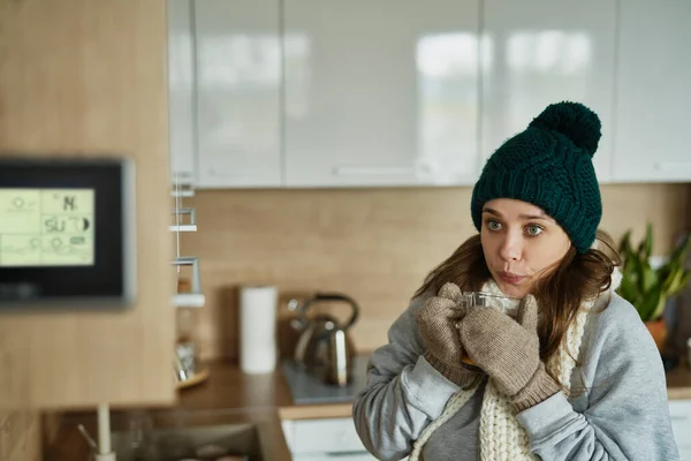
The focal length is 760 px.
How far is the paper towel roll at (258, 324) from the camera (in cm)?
239.6
